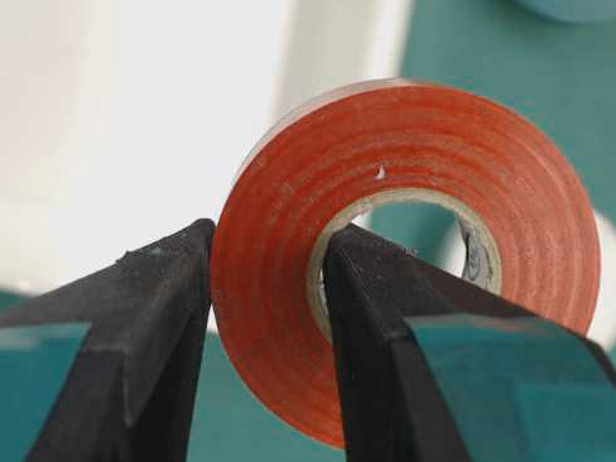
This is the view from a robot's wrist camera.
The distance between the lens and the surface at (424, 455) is 2.9 inches.
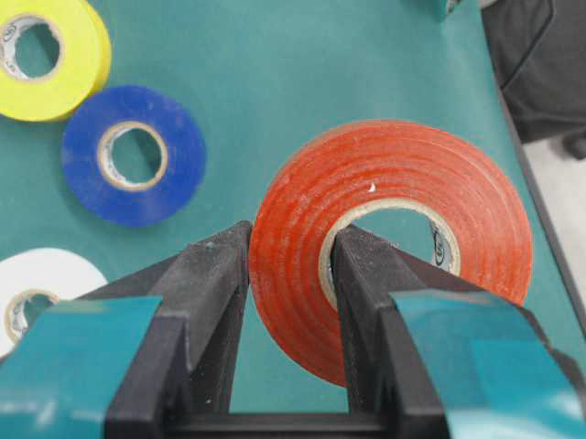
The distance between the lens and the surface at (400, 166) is 5.3 inches.
